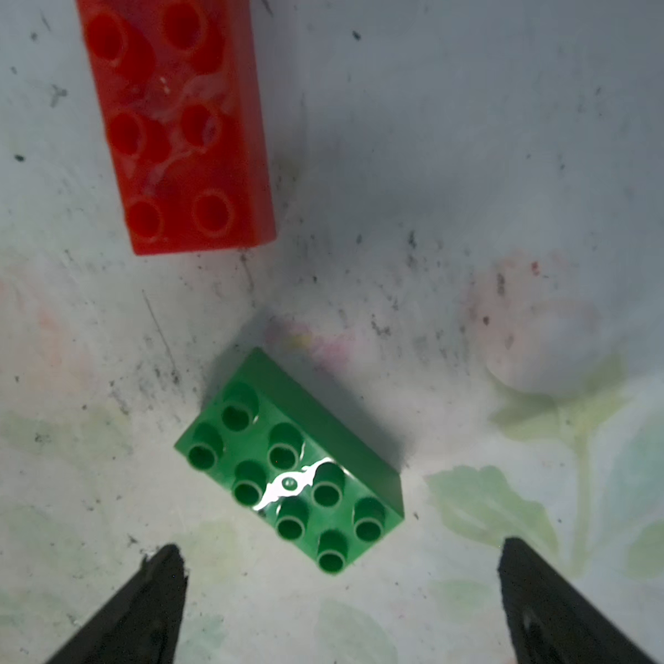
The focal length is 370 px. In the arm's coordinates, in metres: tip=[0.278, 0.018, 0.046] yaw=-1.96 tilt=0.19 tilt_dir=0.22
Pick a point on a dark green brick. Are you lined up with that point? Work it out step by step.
Dark green brick: at (291, 465)
Where the gripper would land: (340, 510)
Gap right in the picture ≈ -0.012 m
Gap up in the picture ≈ 0.017 m
Picture right, in the arm's axes = (cos(yaw), sin(yaw)) = (cos(-1.96), sin(-1.96)) = (-0.379, -0.925)
Picture up, in the arm's axes = (-sin(yaw), cos(yaw)) = (0.925, -0.379)
Move = gap right × picture right + gap up × picture up = -0.012 × (-0.379, -0.925) + 0.017 × (0.925, -0.379) = (0.020, 0.005) m
Target = tip + move = (0.278, 0.018) + (0.020, 0.005) = (0.298, 0.023) m
Distance to move = √(0.020² + 0.005²) = 0.021 m
Lined up (within 0.02 m)? 0.021 ≥ 0.02, so no
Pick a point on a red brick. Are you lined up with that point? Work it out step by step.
Red brick: at (181, 133)
Where the gripper would land: (340, 510)
Gap right in the picture ≈ -0.035 m
Gap up in the picture ≈ 0.093 m
Picture right, in the arm's axes = (cos(yaw), sin(yaw)) = (cos(-1.96), sin(-1.96)) = (-0.379, -0.925)
Picture up, in the arm's axes = (-sin(yaw), cos(yaw)) = (0.925, -0.379)
Move = gap right × picture right + gap up × picture up = -0.035 × (-0.379, -0.925) + 0.093 × (0.925, -0.379) = (0.099, -0.003) m
Target = tip + move = (0.278, 0.018) + (0.099, -0.003) = (0.377, 0.015) m
Distance to move = √(0.099² + (-0.003)²) = 0.099 m
Lined up (within 0.02 m)? 0.099 ≥ 0.02, so no
